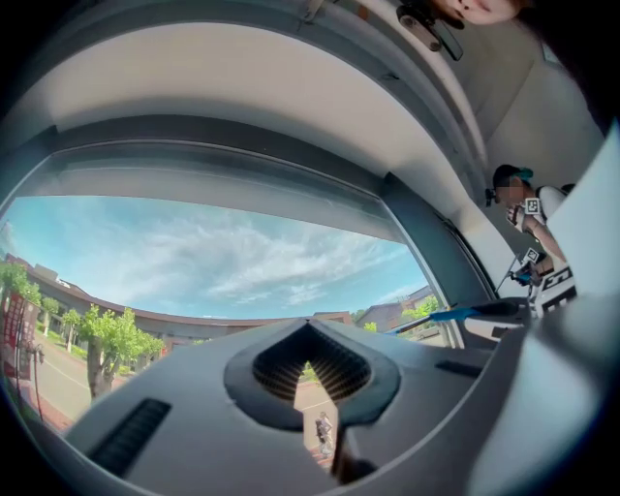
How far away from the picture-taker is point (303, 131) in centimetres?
40.1

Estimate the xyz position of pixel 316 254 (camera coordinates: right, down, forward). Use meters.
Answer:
(0.039, 0.019, 0.599)

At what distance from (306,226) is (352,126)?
40.7cm

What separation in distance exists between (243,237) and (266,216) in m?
0.119

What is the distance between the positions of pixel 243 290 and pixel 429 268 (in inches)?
25.31

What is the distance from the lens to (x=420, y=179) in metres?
0.600

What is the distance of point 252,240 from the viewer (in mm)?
519

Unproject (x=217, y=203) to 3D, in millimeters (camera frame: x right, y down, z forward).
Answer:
(-322, -165, 470)

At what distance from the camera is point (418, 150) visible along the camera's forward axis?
47.2 cm

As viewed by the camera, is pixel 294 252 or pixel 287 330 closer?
pixel 287 330

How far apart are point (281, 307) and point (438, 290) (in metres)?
0.548

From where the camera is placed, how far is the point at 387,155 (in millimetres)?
495

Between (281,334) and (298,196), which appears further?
(298,196)

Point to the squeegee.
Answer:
(455, 315)

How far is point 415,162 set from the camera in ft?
1.705

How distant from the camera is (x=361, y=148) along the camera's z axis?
468mm

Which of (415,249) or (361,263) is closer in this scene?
(415,249)

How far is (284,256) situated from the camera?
0.556m
